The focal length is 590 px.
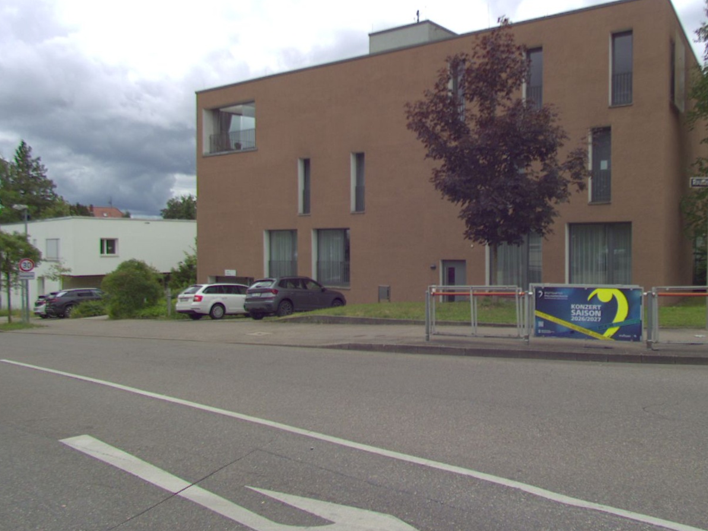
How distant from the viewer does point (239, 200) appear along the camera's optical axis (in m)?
30.3

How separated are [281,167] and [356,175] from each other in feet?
14.0

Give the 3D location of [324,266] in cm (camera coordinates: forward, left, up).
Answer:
(2765, 135, -2)

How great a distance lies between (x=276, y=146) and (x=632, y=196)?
16572 mm

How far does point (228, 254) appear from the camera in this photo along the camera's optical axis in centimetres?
3096

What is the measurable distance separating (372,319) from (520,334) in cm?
499

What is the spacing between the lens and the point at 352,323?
55.5 feet

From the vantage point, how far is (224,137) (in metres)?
32.6

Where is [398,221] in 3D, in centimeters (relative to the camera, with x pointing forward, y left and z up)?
(2457, -186, 180)

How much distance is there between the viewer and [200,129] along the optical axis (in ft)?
105

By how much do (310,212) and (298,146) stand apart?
310 cm

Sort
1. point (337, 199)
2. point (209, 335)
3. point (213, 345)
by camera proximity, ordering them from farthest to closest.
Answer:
point (337, 199) > point (209, 335) > point (213, 345)

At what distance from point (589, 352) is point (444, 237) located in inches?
550

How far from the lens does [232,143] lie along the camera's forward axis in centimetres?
3100

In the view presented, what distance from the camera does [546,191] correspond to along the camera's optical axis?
15.5 meters

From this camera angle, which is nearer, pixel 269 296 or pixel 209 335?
pixel 209 335

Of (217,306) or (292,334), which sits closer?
(292,334)

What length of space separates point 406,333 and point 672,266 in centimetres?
1163

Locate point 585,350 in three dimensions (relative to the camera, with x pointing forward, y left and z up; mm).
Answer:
(9683, -3890, -1403)

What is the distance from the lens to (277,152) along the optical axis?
28631 mm

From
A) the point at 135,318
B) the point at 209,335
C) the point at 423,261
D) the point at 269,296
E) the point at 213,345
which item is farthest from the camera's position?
the point at 135,318

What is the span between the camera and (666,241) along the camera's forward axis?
18704 mm

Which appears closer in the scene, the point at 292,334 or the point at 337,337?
the point at 337,337
